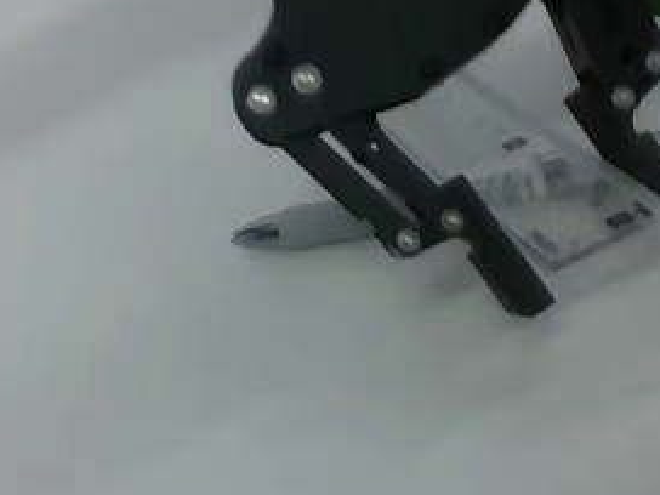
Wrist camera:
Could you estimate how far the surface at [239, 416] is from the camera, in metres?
approx. 0.369 metres

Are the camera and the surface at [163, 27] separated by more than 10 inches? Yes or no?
yes

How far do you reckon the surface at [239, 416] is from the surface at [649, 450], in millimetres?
approx. 106 millimetres

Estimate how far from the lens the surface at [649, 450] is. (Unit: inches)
approx. 12.5 inches

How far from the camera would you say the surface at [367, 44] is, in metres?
approx. 0.290 metres

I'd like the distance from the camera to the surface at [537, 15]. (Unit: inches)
approx. 17.6 inches

